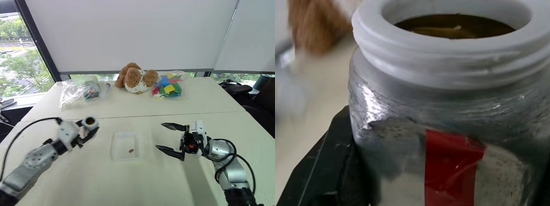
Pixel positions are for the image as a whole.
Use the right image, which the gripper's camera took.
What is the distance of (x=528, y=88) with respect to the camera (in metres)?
0.057

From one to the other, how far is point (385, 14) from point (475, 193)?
45mm

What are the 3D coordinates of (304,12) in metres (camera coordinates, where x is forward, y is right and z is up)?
(0.388, -0.149, 0.125)

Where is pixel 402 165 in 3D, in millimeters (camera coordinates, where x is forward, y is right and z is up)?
(62, -2, -13)

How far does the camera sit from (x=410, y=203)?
0.223ft

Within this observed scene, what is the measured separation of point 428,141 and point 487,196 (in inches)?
0.77

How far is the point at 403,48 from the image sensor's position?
0.170ft

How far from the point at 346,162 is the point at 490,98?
3.4 cm

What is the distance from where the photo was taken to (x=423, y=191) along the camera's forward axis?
0.064 meters

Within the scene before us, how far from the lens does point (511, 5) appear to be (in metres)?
0.065

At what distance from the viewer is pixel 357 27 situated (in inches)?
2.28

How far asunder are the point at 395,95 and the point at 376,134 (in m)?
0.011

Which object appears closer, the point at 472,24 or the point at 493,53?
the point at 493,53

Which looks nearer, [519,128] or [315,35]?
[519,128]

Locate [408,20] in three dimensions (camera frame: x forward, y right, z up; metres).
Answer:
(0.071, -0.001, 0.021)

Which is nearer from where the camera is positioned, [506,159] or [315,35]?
[506,159]

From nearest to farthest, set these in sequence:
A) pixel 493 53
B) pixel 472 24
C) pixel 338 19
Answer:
pixel 493 53 < pixel 472 24 < pixel 338 19

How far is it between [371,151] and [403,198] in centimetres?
1.4

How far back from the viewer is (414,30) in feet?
0.235

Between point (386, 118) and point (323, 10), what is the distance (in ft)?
1.192

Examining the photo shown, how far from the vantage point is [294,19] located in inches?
15.88

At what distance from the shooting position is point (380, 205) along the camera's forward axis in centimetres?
7.5

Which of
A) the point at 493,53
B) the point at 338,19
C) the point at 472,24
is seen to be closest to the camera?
the point at 493,53
